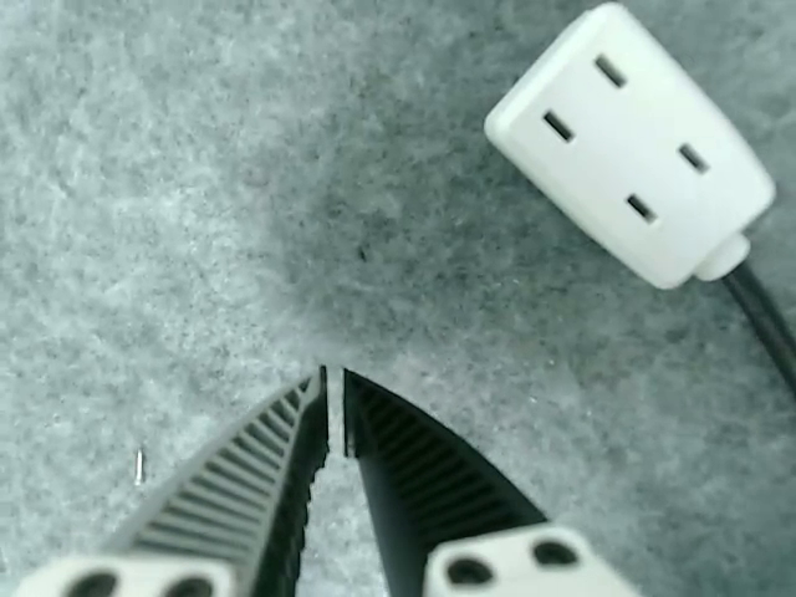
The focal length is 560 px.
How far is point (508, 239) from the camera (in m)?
0.12
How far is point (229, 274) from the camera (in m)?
0.14
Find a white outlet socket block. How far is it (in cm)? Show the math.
Location: (634, 143)
Edge pixels: (539, 57), (745, 255)
Span in pixels = √((745 − 539)² + (255 − 57)²) = 286 px
Real span ≈ 5.6 cm
Depth = focal length × real span / span in pixels = 560 × 5.6 / 286 = 11.0 cm
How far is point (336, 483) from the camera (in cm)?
14.5
